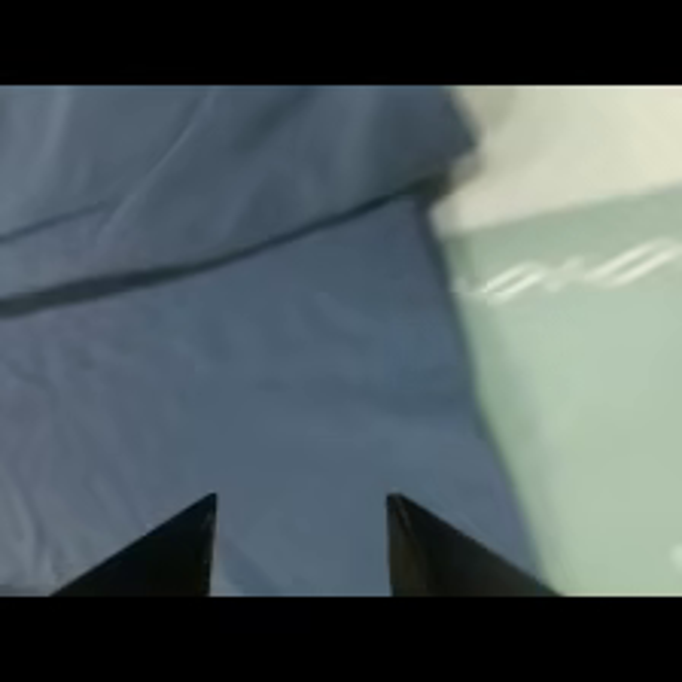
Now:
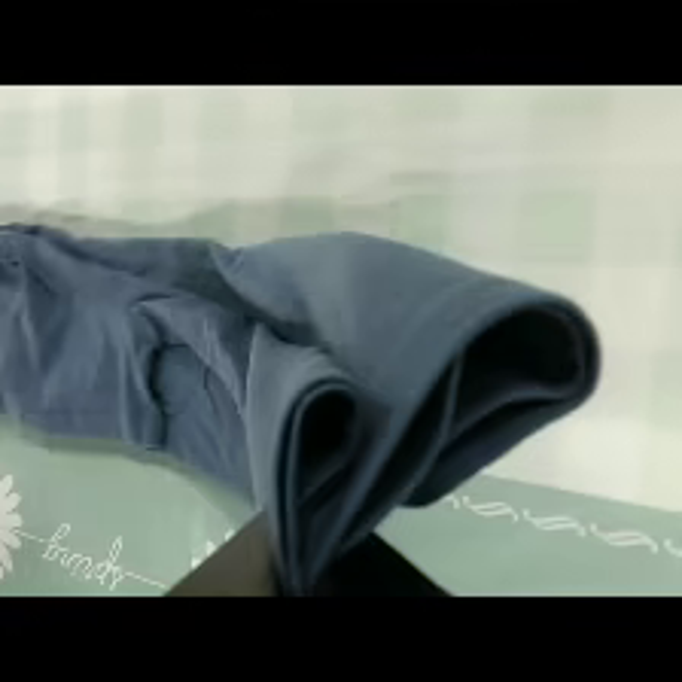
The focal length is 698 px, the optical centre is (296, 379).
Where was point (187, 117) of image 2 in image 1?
out of view
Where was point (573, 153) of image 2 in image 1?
out of view
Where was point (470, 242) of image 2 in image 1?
out of view
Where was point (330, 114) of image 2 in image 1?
out of view
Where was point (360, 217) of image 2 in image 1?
out of view
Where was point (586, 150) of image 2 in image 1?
out of view
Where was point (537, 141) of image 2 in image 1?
out of view
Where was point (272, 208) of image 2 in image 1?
out of view
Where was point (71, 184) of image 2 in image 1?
out of view
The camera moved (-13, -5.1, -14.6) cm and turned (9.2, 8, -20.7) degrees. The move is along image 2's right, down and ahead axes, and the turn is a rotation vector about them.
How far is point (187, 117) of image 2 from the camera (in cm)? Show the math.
Match in image 1: out of view, so can't triangulate
Depth by eye ≈ 51.4 cm
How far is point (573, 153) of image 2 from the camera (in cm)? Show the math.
Match in image 1: out of view, so can't triangulate
Depth by eye ≈ 37.1 cm
